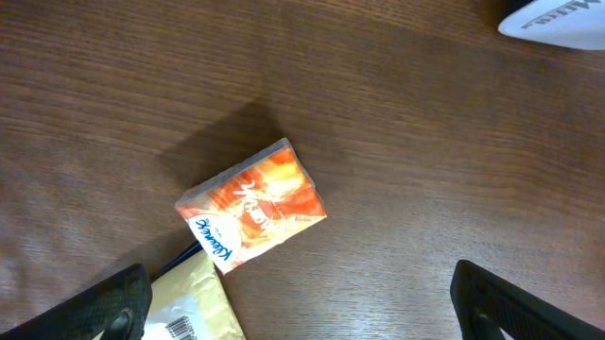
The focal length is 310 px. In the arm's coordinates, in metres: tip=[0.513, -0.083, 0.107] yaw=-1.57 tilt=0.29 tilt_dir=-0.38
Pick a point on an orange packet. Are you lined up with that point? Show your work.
Orange packet: at (255, 206)
Where the gripper would land: (285, 202)
Error right in the picture ≈ -0.017 m
Error up in the picture ≈ -0.002 m
Picture right, in the arm's axes = (cos(yaw), sin(yaw)) = (cos(-1.57), sin(-1.57)) = (0.001, -1.000)
Picture up, in the arm's axes = (-sin(yaw), cos(yaw)) = (1.000, 0.001)
Move = error right * picture right + error up * picture up = -0.017 * (0.001, -1.000) + (-0.002) * (1.000, 0.001) = (-0.002, 0.017) m
Target = tip + move = (0.513, -0.083) + (-0.002, 0.017) = (0.511, -0.066) m
Distance to move = sqrt((-0.002)^2 + 0.017^2) = 0.017 m
Lined up (within 0.02 m)? 0.017 < 0.02, so yes
